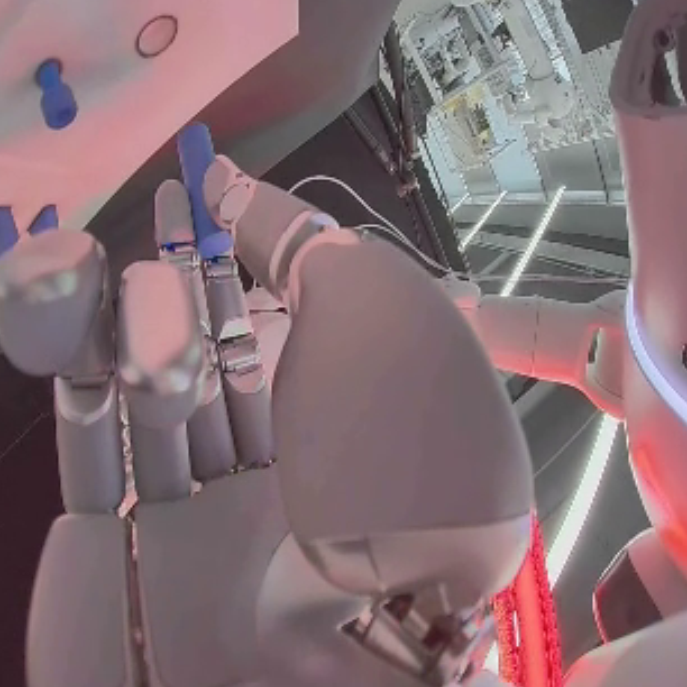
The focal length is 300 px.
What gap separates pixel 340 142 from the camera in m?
0.62

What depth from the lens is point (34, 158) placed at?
84mm

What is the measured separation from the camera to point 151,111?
0.14 m

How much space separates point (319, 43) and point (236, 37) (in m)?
0.12

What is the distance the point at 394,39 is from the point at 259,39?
47.0 centimetres

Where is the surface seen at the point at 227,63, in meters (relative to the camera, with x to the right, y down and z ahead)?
(-0.075, -0.153, 0.158)

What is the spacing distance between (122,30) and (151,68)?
3.6cm

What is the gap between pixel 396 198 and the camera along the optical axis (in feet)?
2.24

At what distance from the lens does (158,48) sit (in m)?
0.10

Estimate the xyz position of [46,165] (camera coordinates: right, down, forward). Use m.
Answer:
(-0.157, -0.071, 0.095)

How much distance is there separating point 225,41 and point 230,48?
0.036 feet

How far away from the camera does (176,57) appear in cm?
11.5

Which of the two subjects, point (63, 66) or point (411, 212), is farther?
point (411, 212)

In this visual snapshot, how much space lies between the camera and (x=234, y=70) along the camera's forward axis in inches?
6.83

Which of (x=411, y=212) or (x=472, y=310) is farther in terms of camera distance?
(x=411, y=212)

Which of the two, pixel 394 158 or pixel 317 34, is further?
pixel 394 158

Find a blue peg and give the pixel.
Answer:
(194,182)

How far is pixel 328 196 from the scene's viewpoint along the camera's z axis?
2.081 ft
